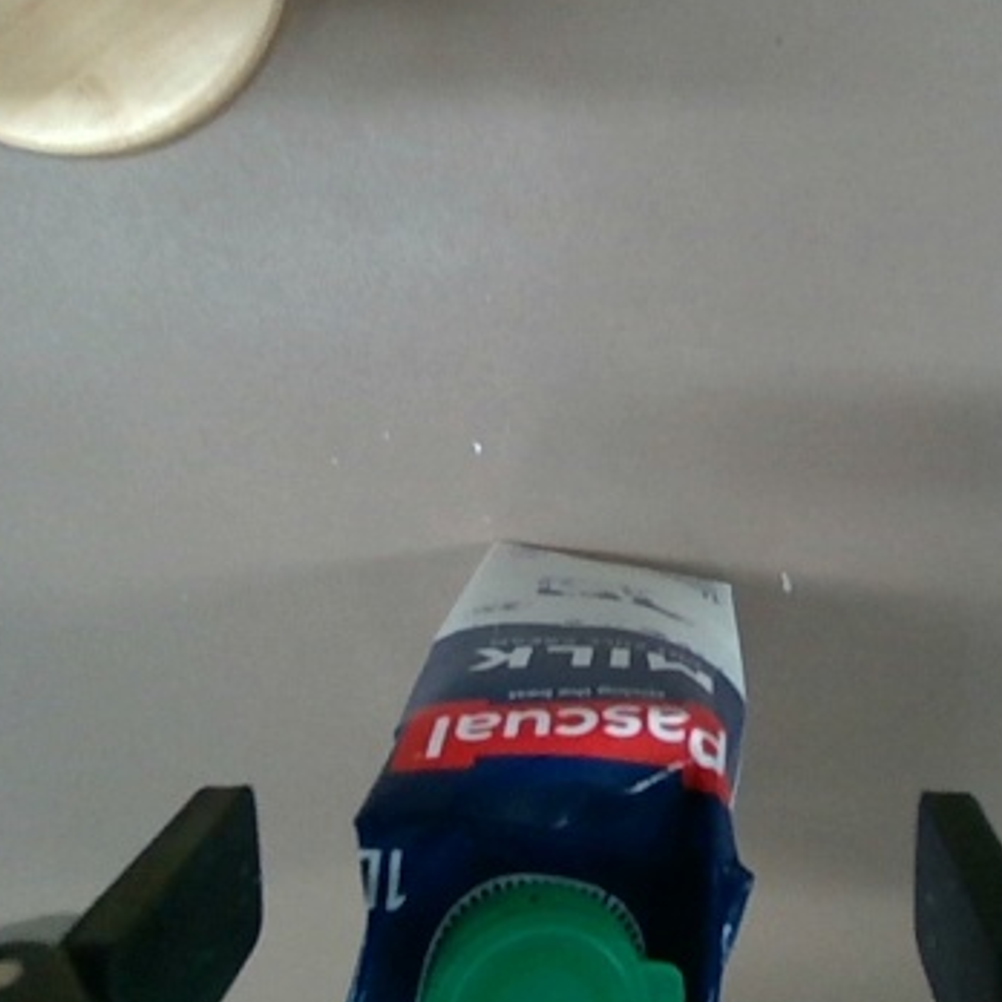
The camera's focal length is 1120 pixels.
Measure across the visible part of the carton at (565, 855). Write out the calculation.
Physical span ≈ 6.0 cm
Edges: (359, 818), (750, 889)
Apparent span = sqrt((750 - 359)^2 + (889 - 818)^2) = 397 px
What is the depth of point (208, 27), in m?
0.32
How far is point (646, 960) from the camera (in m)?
0.15
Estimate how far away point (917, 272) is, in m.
0.34
